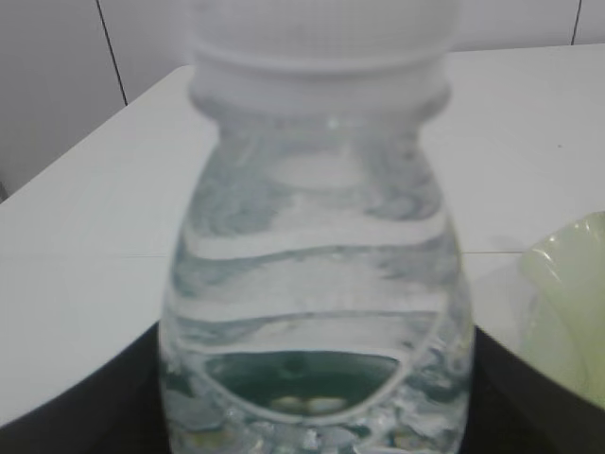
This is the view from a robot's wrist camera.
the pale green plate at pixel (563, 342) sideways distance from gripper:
101 mm to the right
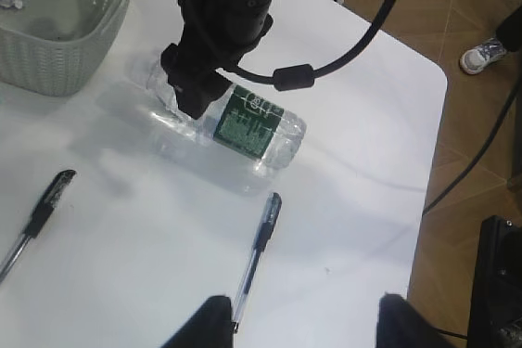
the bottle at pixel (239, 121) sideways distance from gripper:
62 mm to the left
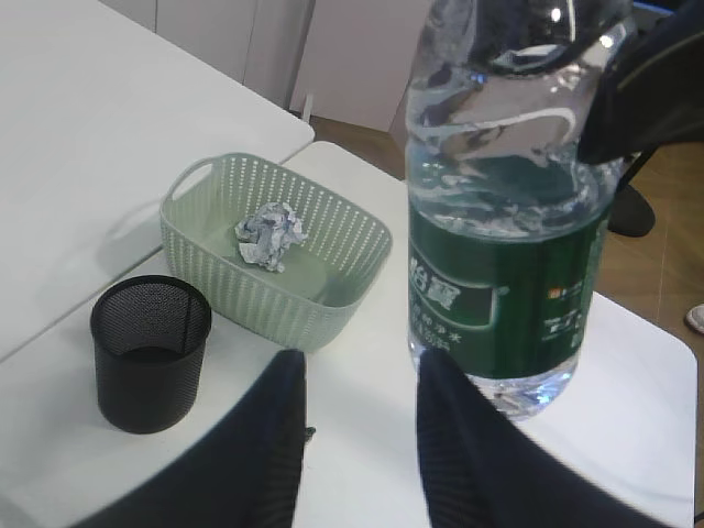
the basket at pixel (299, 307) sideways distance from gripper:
51 mm to the left
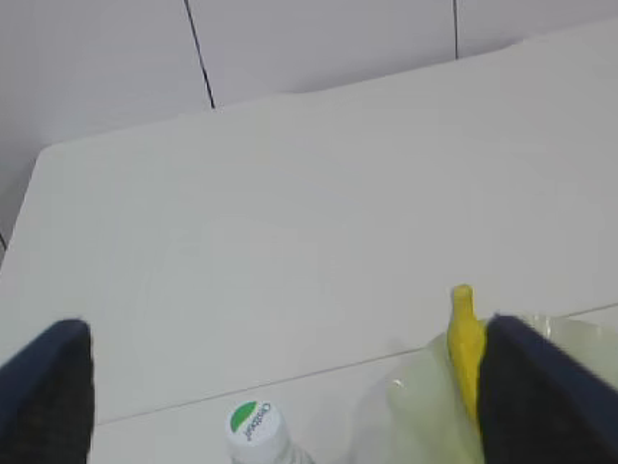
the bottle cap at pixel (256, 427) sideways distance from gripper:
11 mm to the left
